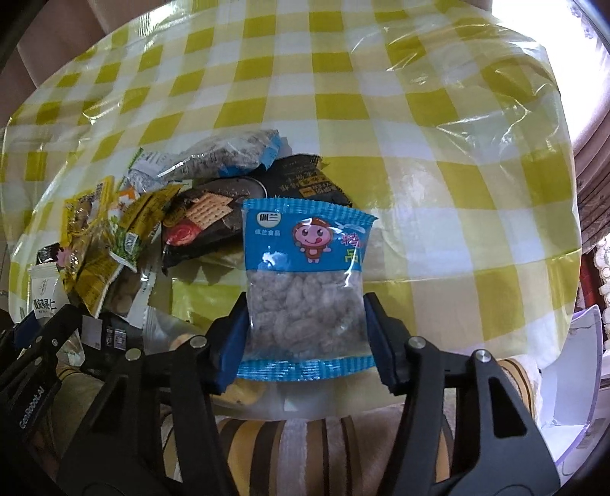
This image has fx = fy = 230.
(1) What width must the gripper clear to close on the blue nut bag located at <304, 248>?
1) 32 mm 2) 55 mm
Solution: 2
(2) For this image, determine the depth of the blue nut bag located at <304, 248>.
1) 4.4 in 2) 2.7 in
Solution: 1
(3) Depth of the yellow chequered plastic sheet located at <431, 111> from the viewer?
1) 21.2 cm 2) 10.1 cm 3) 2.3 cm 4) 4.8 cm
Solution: 1
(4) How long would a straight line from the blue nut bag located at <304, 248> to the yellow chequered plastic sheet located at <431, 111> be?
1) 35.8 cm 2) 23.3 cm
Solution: 2
